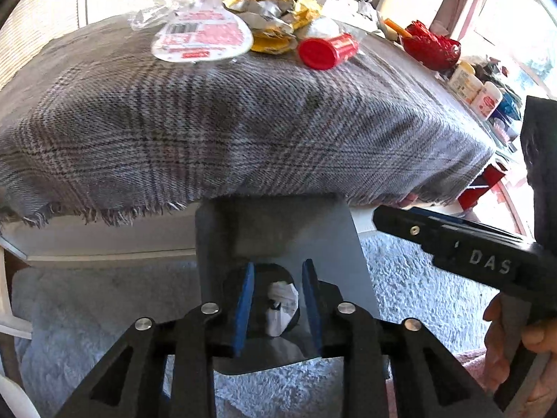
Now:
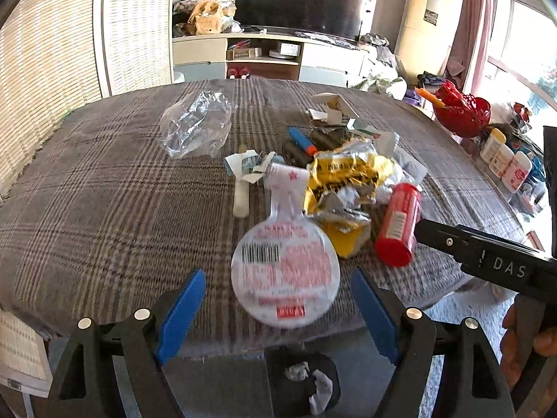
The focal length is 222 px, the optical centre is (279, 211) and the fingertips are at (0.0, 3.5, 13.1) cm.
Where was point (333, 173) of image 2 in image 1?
out of view
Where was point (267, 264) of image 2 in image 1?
[185, 33]
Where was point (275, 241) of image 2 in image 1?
[196, 21]
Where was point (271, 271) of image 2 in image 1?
[187, 36]
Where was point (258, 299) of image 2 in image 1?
[169, 49]
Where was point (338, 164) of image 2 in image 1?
out of view
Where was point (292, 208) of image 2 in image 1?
[214, 1]
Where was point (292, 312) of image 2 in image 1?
[197, 54]
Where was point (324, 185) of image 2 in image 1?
out of view
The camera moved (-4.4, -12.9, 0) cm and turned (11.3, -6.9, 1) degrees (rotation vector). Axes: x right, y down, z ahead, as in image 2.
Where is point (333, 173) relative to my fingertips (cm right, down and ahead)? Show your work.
In image 1: out of view, so can't triangulate
Depth by eye ~ 15.2 cm
Right of the camera = (x - centre x) * depth / focal length = (333 - 279) * 15.2 / 222 = 3.7 cm
Down from the camera = (y - centre y) * depth / focal length = (173 - 211) * 15.2 / 222 = -2.6 cm
Offset = (right, down, depth) - fingertips = (3.7, -2.6, 15.2) - (0.0, 3.5, 13.1) = (3.7, -6.1, 2.1) cm
Between the fingers? no
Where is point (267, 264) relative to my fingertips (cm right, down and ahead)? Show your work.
In image 1: (185, 33)
Lens distortion: too large to triangulate
Depth by eye ~ 13.3 cm
Right of the camera = (x - centre x) * depth / focal length = (267 - 279) * 13.3 / 222 = -0.7 cm
Down from the camera = (y - centre y) * depth / focal length = (264 - 211) * 13.3 / 222 = 3.2 cm
Offset = (right, down, depth) - fingertips = (-0.7, 3.2, 13.3) - (0.0, 3.5, 13.1) = (-0.7, -0.3, 0.2) cm
Between the fingers? yes
